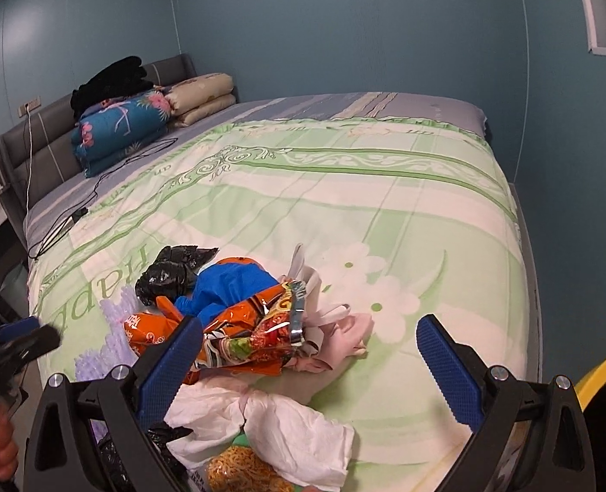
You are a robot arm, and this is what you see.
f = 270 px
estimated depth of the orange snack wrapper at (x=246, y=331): 0.145 m
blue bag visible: yes
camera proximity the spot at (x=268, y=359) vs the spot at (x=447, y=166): the spot at (x=268, y=359)
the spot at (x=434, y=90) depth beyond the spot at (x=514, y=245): 0.939 m
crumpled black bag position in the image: (x=168, y=275)
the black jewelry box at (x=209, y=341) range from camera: black jewelry box not found
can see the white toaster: no
